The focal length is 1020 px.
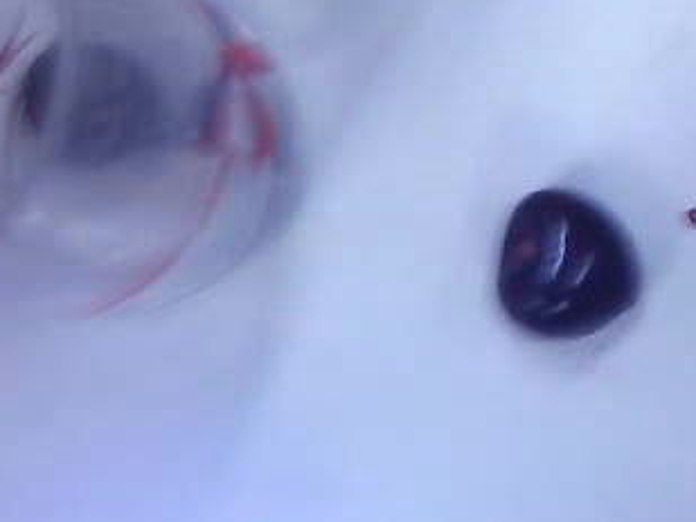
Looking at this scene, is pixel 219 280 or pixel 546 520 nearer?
pixel 546 520

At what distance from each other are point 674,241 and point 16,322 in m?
0.154

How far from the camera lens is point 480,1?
0.223 m

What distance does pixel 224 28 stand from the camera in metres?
0.238

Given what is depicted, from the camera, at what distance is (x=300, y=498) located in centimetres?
23.2

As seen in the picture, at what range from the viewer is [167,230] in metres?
0.208

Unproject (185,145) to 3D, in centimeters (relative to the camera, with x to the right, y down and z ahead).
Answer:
(-3.1, -2.2, 20.1)

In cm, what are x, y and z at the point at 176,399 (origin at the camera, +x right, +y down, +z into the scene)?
(-3.8, 3.1, 24.3)

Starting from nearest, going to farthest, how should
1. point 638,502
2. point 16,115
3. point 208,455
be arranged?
point 16,115, point 638,502, point 208,455

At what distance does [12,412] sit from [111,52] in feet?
0.366

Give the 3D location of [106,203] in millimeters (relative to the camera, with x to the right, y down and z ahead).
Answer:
(-42, -10, 190)

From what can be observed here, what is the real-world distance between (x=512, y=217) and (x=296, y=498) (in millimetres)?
79

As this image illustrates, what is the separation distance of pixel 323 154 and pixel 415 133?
22 millimetres

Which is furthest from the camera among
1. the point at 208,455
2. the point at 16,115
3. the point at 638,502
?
the point at 208,455

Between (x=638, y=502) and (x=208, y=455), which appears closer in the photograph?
(x=638, y=502)

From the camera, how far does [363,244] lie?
0.753 ft

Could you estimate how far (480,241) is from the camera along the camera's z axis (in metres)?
0.220

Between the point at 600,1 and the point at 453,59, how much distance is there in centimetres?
3.5

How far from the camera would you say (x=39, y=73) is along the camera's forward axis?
16.3 centimetres

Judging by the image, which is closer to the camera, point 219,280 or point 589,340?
point 589,340

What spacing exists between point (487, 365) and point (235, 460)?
0.199 feet

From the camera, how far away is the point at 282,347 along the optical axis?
0.235 m

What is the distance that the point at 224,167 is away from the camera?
21.5 cm
